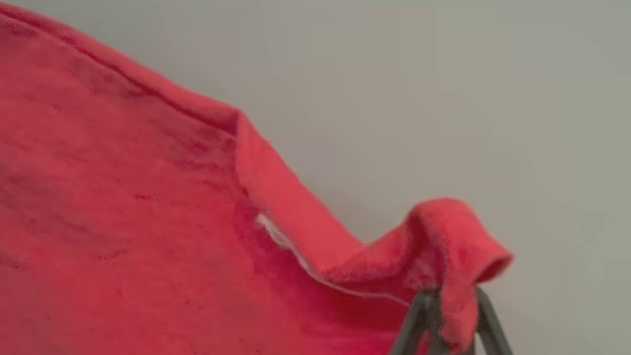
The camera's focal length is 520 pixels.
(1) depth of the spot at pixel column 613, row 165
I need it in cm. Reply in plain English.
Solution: The depth of the spot at pixel column 613, row 165 is 22.2 cm.
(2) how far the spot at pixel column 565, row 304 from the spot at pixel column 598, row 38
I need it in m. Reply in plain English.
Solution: Measured point to point, the spot at pixel column 565, row 304 and the spot at pixel column 598, row 38 are 0.134 m apart.
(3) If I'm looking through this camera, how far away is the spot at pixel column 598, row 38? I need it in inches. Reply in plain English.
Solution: The distance between the lens and the spot at pixel column 598, row 38 is 8.4 in.
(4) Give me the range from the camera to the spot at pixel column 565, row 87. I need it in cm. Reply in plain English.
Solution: In this image, the depth of the spot at pixel column 565, row 87 is roughly 22.5 cm.
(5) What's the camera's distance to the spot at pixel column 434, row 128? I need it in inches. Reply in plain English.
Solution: Relative to the camera, the spot at pixel column 434, row 128 sits at a depth of 10.3 in.
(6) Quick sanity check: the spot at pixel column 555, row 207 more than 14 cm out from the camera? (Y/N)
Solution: Y.
